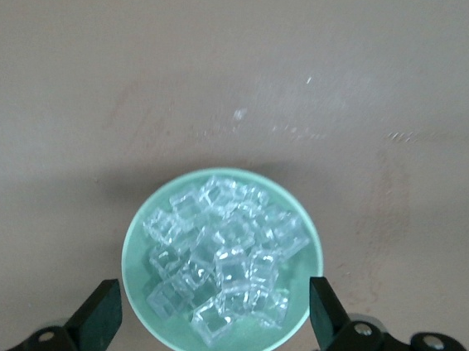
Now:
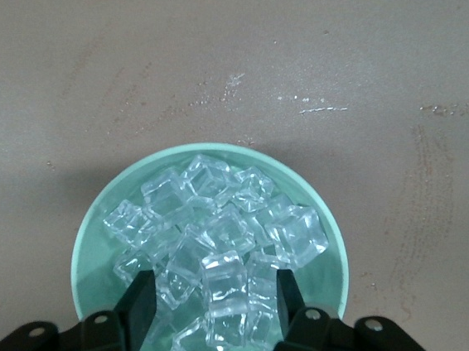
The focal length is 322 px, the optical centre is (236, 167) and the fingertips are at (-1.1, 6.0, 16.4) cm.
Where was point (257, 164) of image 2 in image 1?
[256, 181]
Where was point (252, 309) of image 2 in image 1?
[252, 290]
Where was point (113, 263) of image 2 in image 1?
[148, 256]
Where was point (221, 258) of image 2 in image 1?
[230, 251]
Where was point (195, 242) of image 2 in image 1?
[210, 240]
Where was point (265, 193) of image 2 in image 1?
[262, 203]
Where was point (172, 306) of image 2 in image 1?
[193, 287]
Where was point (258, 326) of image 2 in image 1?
[257, 302]
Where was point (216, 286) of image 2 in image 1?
[227, 271]
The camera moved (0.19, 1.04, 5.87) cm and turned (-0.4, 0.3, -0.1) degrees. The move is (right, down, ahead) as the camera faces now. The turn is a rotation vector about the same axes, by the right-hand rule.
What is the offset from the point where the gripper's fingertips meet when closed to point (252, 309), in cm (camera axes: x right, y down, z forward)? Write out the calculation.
In image 1: (252, 290)
Lens distortion: small
Without the rotation = (252, 290) rotated by (0.4, -0.3, 0.1) degrees = (250, 287)
Disparity in y = 287 - 309 = -22 px
Pixels from centre = 287 - 167 = 120 px
Depth = (focal length * move down - pixels from centre * move ahead) / disparity = (322 * 1.04 - 120 * 5.87) / (-22) = (334.88 - 704.4) / (-22) = -369.52 / (-22) = 16.8 cm
Right of the camera = (x - centre x) * depth / focal length = (252 - 236) * 16.8 / 322 = 0.8 cm
Down from the camera = (y - centre y) * depth / focal length = (309 - 167) * 16.8 / 322 = 7.4 cm
From the fingertips = (right, down, depth) - fingertips = (0.8, 7.4, 16.8) - (-1.1, 6.0, 16.4) = (1.9, 1.4, 0.4) cm
Between the fingers? maybe
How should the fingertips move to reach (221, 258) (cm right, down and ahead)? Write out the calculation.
In image 1: (230, 251)
Lens distortion: small
Without the rotation = (230, 251) rotated by (0.4, -0.3, 0.1) degrees = (228, 249)
Disparity in y = 249 - 258 = -9 px, too small to triangulate
Depth by eye ≈ 16.8 cm
Right of the camera = (x - centre x) * depth / focal length = (221 - 236) * 16.8 / 322 = -0.8 cm
Down from the camera = (y - centre y) * depth / focal length = (258 - 167) * 16.8 / 322 = 4.7 cm
From the fingertips = (right, down, depth) - fingertips = (-0.8, 4.7, 16.8) - (-1.1, 6.0, 16.4) = (0.3, -1.3, 0.4) cm
Between the fingers? maybe
